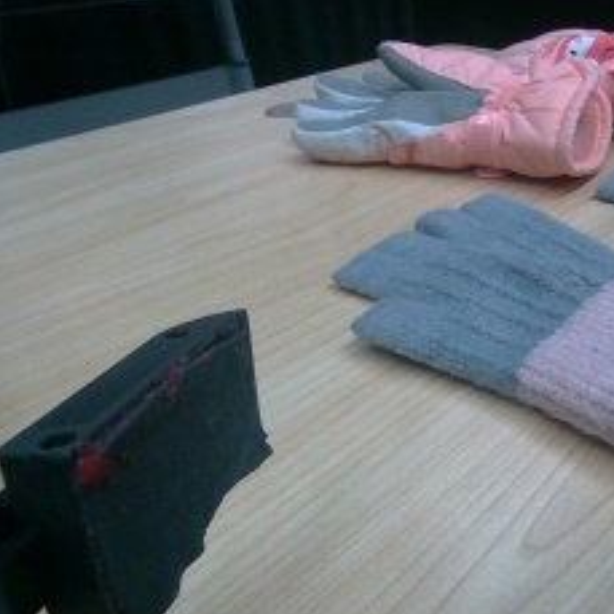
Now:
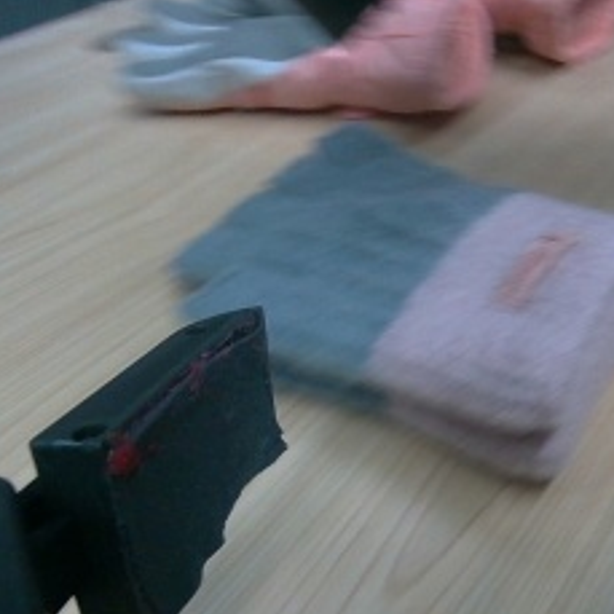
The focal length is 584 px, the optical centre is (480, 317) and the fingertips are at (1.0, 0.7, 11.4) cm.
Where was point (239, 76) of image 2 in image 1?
[392, 136]
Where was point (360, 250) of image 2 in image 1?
[504, 288]
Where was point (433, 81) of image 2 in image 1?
[565, 151]
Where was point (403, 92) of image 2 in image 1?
[538, 158]
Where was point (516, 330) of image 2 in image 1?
out of view
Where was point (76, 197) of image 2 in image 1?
[250, 218]
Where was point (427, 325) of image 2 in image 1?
[568, 360]
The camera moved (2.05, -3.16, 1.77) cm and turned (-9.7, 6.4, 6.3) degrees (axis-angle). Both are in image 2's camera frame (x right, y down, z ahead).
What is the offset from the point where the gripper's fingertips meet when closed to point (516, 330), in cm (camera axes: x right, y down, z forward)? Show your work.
Match in image 1: out of view, so can't triangulate
Depth ~ 16.0 cm
Right of the camera = (x - centre x) * depth / focal length = (516 - 480) * 16.0 / 584 = 1.0 cm
Down from the camera = (y - centre y) * depth / focal length = (330 - 317) * 16.0 / 584 = 0.4 cm
From the fingertips = (right, down, depth) - fingertips = (1.0, 0.4, 16.0) - (1.0, 0.7, 11.4) = (0.0, -0.3, 4.6) cm
Would the fingertips close on that exact spot? no
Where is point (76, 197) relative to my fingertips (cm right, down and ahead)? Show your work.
Match in image 1: (250, 218)
Lens distortion: small
With the camera's turn undone = (250, 218) rotated by (9.7, -6.4, -6.3) degrees = (143, 137)
Shift in x = 143 - 76 = 67 px
Pixels from centre = 143 - 480 = -337 px
Depth = (focal length * move right - pixels from centre * move ahead) / shift = (584 * 2.05 - (-337) * 1.77) / 67 = (1197.2 - (-596.49)) / 67 = 1793.69 / 67 = 26.8 cm
Right of the camera ~ -18.7 cm
Down from the camera ~ -5.6 cm
From the fingertips = (right, down, depth) - fingertips = (-18.7, -5.6, 26.8) - (1.0, 0.7, 11.4) = (-19.7, -6.3, 15.4) cm
Would the fingertips close on that exact spot? no
